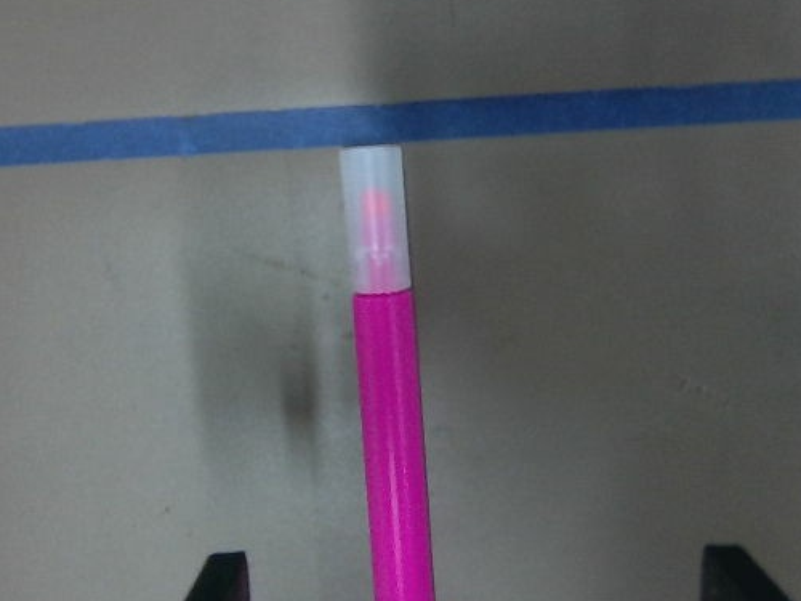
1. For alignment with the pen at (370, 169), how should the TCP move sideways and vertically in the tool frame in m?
Left: 0.021 m and up: 0.084 m.
